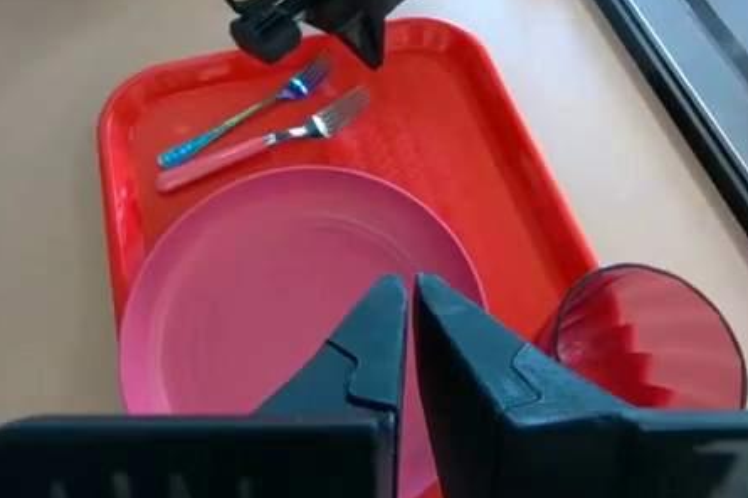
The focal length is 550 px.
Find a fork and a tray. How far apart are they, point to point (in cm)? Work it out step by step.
Fork: at (326, 121), depth ~ 49.2 cm
Tray: at (439, 138), depth ~ 49.3 cm
Gap in the image plane ~ 10.2 cm
Depth gap = 49.3 - 49.2 = 0.1 cm
Total distance = sqrt(gap in the image plane**2 + depth gap**2) = sqrt(10.2**2 + 0.1**2) = 10.2 cm
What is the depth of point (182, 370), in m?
0.382
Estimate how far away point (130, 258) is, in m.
0.422
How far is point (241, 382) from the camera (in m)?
0.381
